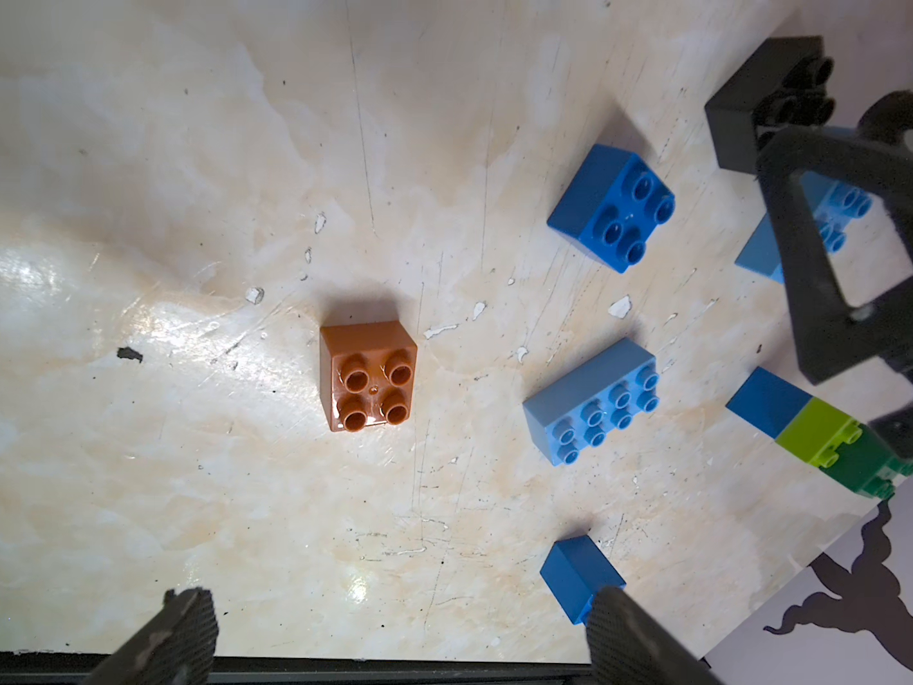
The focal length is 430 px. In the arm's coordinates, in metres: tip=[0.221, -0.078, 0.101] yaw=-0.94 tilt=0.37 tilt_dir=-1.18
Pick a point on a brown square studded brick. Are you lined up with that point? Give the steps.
Brown square studded brick: pixel (367, 371)
Where the gripper would land: (315, 395)
Error right in the image ~ 0.016 m
Error up in the image ~ 0.017 m
Image right, in the arm's axes = (cos(yaw), sin(yaw)) = (cos(-0.94), sin(-0.94)) = (0.590, -0.808)
Image up, in the arm's axes = (-sin(yaw), cos(yaw)) = (0.808, 0.590)
Move = error right * image right + error up * image up = 0.016 * (0.590, -0.808) + 0.017 * (0.808, 0.590) = (0.023, -0.003) m
Target = tip + move = (0.221, -0.078) + (0.023, -0.003) = (0.244, -0.081) m
Length of the move = sqrt(0.023**2 + (-0.003)**2) = 0.023 m
Lined up (within 0.02 m)? 0.023 >= 0.02, so no
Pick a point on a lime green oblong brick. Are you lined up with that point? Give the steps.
Lime green oblong brick: pixel (822, 427)
Where the gripper would land: (315, 395)
Error right in the image ~ 0.268 m
Error up in the image ~ -0.059 m
Image right, in the arm's axes = (cos(yaw), sin(yaw)) = (cos(-0.94), sin(-0.94)) = (0.590, -0.808)
Image up, in the arm's axes = (-sin(yaw), cos(yaw)) = (0.808, 0.590)
Move = error right * image right + error up * image up = 0.268 * (0.590, -0.808) + (-0.059) * (0.808, 0.590) = (0.110, -0.251) m
Target = tip + move = (0.221, -0.078) + (0.110, -0.251) = (0.331, -0.329) m
Length of the move = sqrt(0.110**2 + (-0.251)**2) = 0.274 m
Lined up (within 0.02 m)? 0.274 >= 0.02, so no
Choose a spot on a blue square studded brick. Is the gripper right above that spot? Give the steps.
Blue square studded brick: pixel (616, 202)
Where the gripper would land: (315, 395)
Error right in the image ~ 0.110 m
Error up in the image ~ 0.059 m
Image right, in the arm's axes = (cos(yaw), sin(yaw)) = (cos(-0.94), sin(-0.94)) = (0.590, -0.808)
Image up, in the arm's axes = (-sin(yaw), cos(yaw)) = (0.808, 0.590)
Move = error right * image right + error up * image up = 0.110 * (0.590, -0.808) + 0.059 * (0.808, 0.590) = (0.113, -0.054) m
Target = tip + move = (0.221, -0.078) + (0.113, -0.054) = (0.334, -0.132) m
Length of the move = sqrt(0.113**2 + (-0.054)**2) = 0.125 m
Lined up (within 0.02 m)? 0.125 >= 0.02, so no
